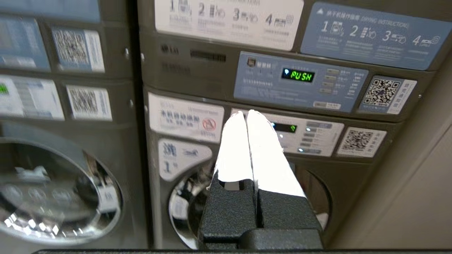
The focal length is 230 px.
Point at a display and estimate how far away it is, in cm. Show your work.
Pixel: (291, 74)
Opposite edges: (282, 73), (313, 77)
Size in pixels = √((313 − 282)² + (77 − 73)²) = 31 px
True size ≈ 6.7 cm
Depth = focal length × true size / size in pixels = 230 × 6.7 / 31 = 49.7 cm
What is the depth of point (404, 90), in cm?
51.4
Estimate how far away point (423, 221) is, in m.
0.729
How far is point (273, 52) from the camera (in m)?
0.467
